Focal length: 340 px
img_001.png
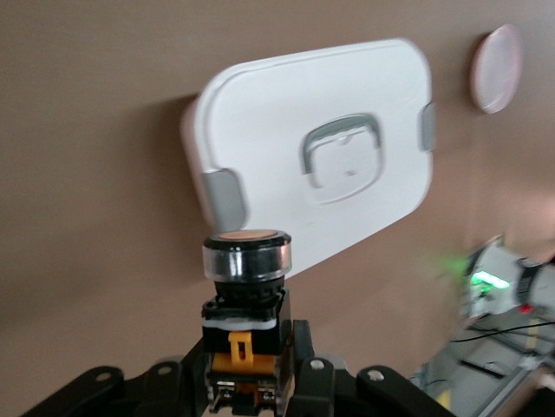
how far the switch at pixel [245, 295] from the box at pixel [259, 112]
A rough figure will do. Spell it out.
Ten inches.

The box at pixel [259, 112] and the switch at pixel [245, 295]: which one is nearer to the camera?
The switch.

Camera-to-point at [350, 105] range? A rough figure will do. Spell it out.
Fifteen inches.

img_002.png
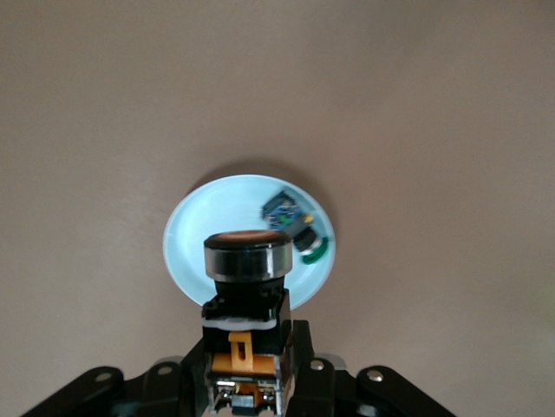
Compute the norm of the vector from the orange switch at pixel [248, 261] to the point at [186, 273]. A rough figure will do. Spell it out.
Twelve inches.

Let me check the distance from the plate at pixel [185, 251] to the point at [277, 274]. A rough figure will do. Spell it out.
Eleven inches.

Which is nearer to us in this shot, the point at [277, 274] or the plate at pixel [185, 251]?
The point at [277, 274].

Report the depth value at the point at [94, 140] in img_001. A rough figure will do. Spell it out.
Fifteen inches.

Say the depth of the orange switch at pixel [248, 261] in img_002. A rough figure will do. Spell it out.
Five inches.

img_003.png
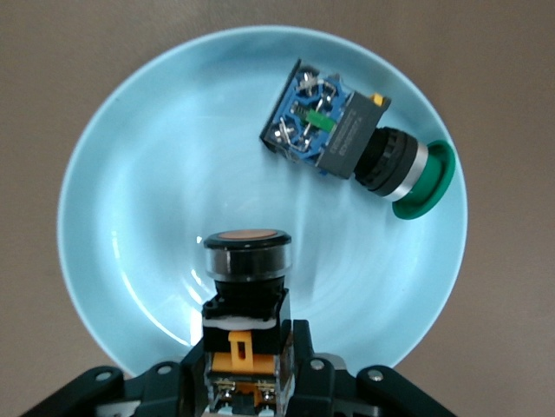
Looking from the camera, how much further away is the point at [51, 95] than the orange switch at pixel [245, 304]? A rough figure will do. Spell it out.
One inch.

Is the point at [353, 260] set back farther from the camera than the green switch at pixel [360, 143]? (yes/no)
Yes.

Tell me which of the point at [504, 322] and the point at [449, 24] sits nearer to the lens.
The point at [449, 24].

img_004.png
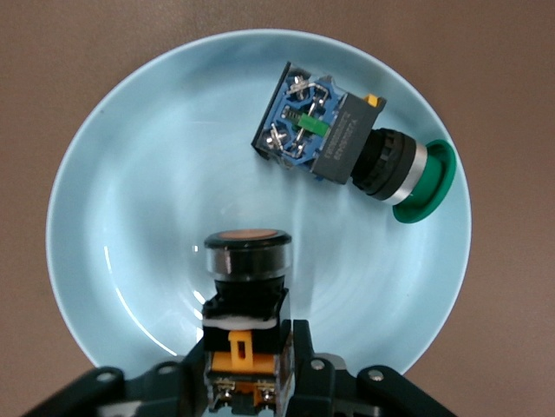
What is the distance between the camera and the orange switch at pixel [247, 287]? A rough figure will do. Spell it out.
Five inches.

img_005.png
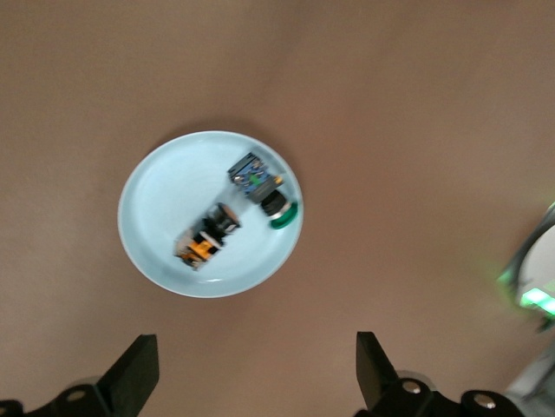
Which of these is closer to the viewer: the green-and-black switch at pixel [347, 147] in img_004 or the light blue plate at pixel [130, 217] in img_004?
The green-and-black switch.

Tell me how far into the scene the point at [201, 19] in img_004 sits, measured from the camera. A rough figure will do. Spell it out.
Six inches.

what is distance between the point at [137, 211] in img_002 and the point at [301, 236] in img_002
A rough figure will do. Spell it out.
Seven inches.

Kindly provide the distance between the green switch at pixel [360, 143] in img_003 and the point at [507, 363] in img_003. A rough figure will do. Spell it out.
Seven inches.

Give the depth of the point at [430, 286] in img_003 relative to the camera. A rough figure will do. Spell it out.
Seven inches.

